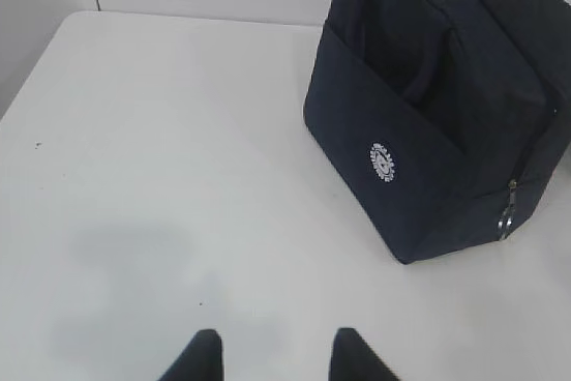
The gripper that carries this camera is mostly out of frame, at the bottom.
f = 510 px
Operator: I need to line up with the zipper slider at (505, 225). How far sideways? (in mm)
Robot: right 163 mm
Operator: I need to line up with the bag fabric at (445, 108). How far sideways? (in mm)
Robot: right 103 mm
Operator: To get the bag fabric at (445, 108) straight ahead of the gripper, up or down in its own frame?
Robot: up
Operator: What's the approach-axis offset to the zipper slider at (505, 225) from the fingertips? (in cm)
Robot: 23.6 cm
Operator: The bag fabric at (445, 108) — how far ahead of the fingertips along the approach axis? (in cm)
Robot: 21.2 cm
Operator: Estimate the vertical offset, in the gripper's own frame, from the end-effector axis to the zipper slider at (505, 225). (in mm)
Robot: down 52 mm
